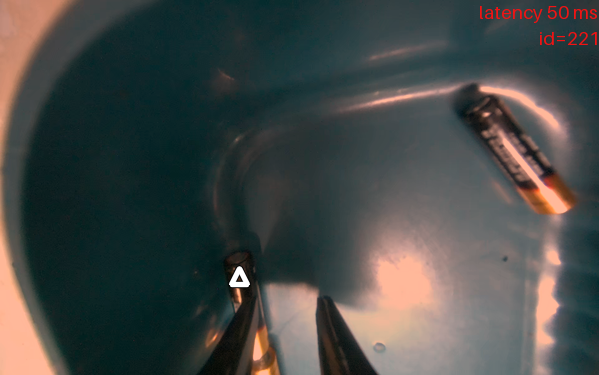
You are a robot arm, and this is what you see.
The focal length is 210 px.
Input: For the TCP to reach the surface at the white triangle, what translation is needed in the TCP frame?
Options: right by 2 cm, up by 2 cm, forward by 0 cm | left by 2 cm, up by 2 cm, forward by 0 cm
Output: left by 2 cm, up by 2 cm, forward by 0 cm
